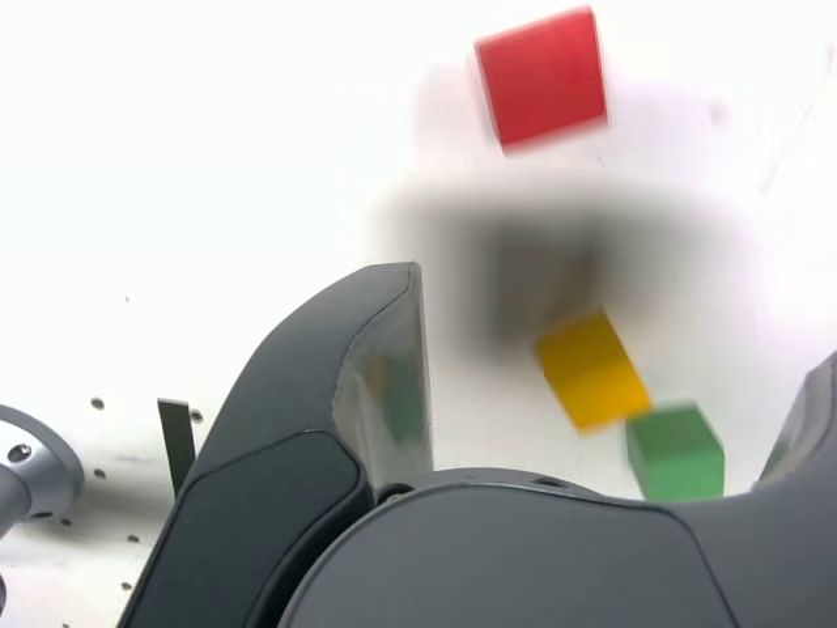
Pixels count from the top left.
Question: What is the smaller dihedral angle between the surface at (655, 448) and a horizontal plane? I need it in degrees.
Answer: 90 deg

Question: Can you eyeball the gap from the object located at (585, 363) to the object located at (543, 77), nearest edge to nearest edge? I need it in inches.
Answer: 4.4 inches

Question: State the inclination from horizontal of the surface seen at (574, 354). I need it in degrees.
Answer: 71 deg

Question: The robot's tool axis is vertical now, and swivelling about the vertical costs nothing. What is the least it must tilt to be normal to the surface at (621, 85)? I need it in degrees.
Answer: 0 deg

